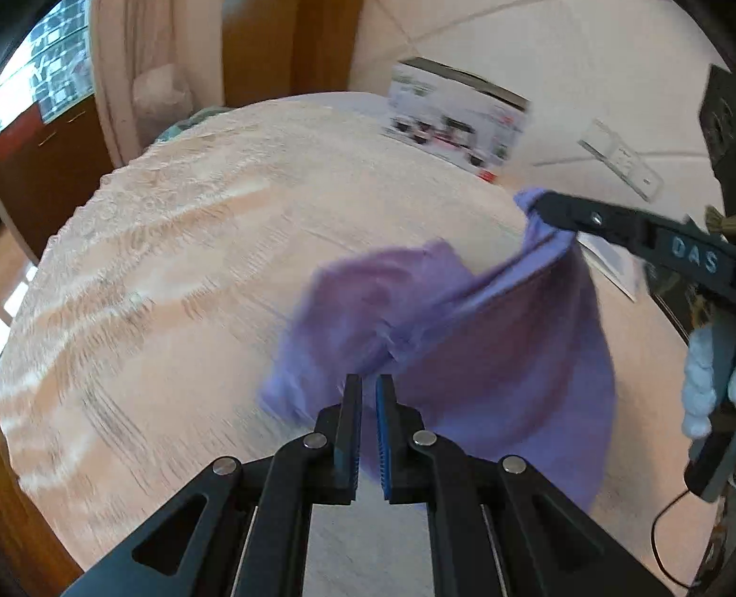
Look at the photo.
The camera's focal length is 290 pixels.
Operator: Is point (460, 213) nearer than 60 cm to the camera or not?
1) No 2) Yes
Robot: 2
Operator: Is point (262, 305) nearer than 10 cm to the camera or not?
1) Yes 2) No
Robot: 2
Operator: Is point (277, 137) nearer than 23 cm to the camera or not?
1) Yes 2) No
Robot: 2
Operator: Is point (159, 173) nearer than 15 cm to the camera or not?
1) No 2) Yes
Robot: 1
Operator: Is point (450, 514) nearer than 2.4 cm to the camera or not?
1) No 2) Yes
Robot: 1
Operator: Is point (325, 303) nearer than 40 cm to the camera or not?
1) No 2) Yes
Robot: 2
